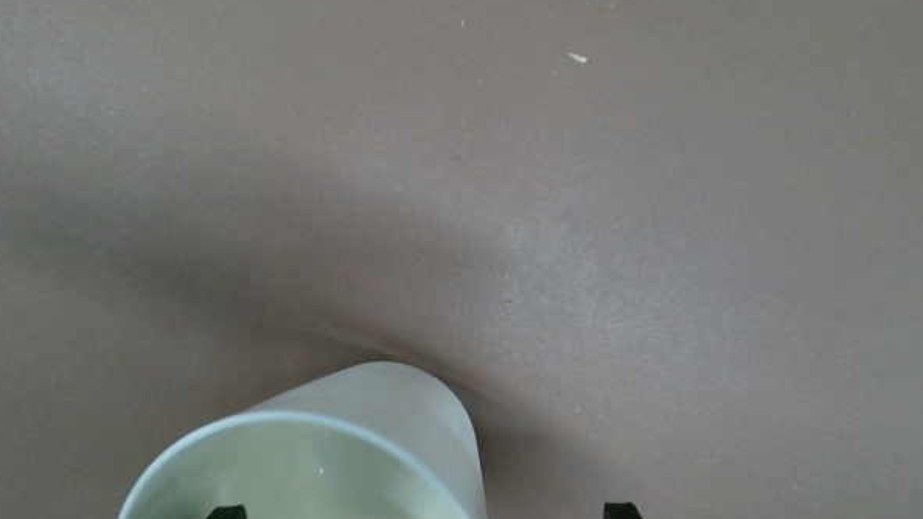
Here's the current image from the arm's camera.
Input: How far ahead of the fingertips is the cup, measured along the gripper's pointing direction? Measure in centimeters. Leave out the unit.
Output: 3.1
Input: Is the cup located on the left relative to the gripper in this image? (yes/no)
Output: Yes
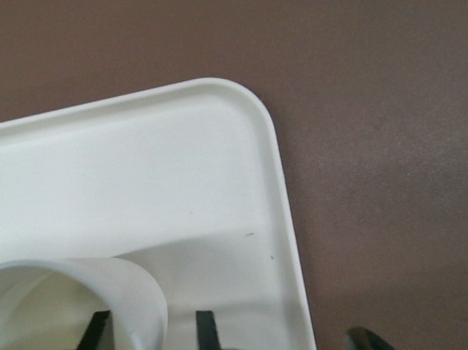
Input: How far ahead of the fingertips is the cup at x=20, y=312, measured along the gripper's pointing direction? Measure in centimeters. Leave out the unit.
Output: 1.4
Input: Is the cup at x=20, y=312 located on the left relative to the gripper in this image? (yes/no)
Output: Yes
